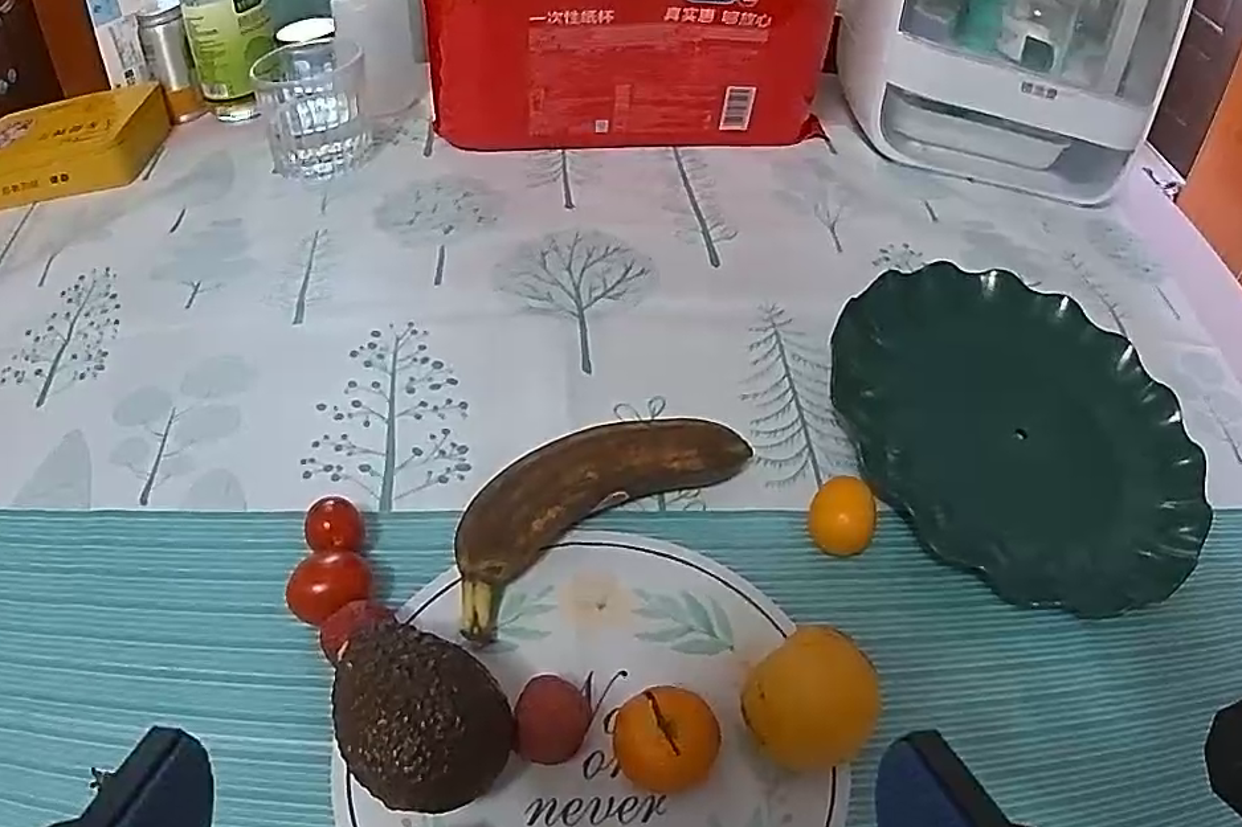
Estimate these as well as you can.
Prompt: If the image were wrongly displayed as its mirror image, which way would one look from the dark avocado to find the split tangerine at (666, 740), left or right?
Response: left

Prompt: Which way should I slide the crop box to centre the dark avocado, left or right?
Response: left

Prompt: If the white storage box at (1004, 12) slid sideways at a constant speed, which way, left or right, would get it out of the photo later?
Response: left

